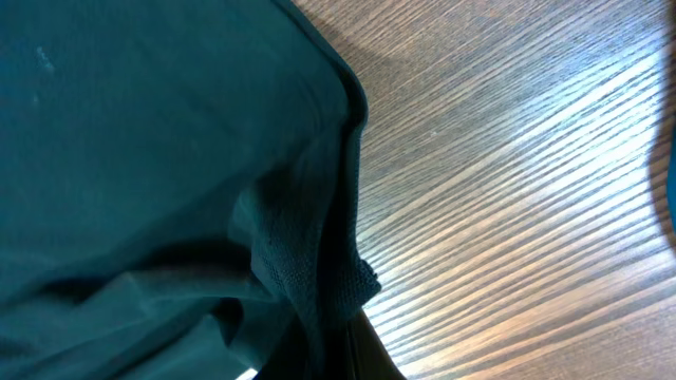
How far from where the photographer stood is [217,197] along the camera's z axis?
0.195 m

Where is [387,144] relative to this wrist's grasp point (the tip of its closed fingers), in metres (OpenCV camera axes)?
(0.027, -0.058, 0.082)

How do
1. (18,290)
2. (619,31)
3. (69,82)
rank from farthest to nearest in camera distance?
(18,290) → (69,82) → (619,31)

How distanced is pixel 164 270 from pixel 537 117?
8.94 inches

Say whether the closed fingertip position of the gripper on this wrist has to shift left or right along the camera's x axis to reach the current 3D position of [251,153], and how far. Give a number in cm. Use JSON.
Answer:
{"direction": "left", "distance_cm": 4.4}

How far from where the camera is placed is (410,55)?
160 millimetres

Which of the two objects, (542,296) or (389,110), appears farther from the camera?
(542,296)

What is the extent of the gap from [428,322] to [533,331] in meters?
0.069

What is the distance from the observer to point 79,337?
9.19 inches

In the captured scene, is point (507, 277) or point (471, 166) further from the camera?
point (507, 277)

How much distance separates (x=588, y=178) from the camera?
0.177 m

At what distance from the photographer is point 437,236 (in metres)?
0.197

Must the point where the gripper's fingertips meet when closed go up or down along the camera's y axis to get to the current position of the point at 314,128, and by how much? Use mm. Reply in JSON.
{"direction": "up", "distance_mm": 66}

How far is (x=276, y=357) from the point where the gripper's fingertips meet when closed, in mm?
35

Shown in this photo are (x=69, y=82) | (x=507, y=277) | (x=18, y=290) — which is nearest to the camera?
(x=69, y=82)

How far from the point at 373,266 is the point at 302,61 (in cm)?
12.3

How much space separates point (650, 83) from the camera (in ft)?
0.517

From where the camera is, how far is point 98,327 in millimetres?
228

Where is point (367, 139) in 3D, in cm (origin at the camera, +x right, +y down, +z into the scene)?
(1.7, -2.5, 17.7)

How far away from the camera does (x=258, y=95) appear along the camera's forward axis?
0.172m

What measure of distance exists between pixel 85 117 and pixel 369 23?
15.5 centimetres

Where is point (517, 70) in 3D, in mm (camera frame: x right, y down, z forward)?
(85, -55, 159)

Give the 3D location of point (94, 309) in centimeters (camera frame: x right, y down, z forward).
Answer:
(-15.7, 7.9, 22.1)

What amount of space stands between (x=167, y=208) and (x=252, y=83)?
9.1 cm

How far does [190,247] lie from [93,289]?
0.077 meters

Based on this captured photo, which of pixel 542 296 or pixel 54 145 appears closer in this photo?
pixel 54 145

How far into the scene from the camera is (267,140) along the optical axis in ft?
0.592
